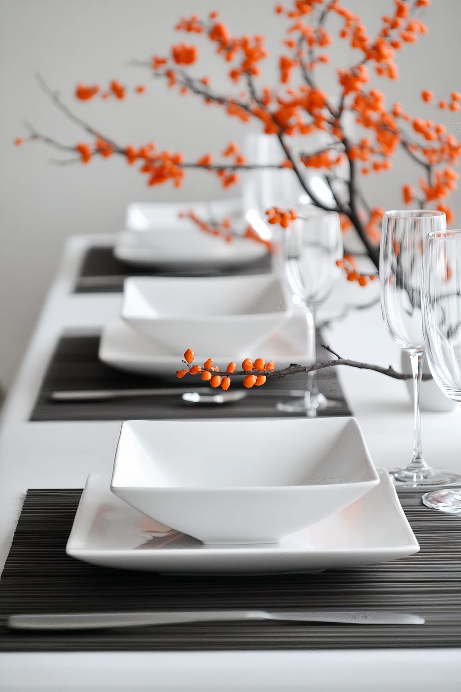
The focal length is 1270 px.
distance from camera to the surface at (x=39, y=510) ... 893 mm
camera range to the wine glass seen at (x=310, y=283) ... 1135 mm
the surface at (x=85, y=408) vs the silver knife seen at (x=211, y=617) depth delta ... 379 mm
